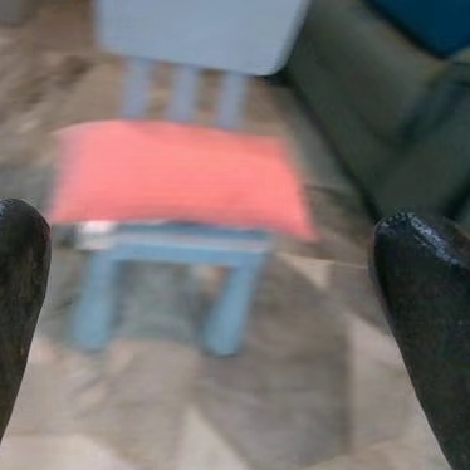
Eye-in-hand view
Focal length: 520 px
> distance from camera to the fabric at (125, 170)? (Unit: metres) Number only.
0.834
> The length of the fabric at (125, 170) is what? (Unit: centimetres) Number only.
41.1
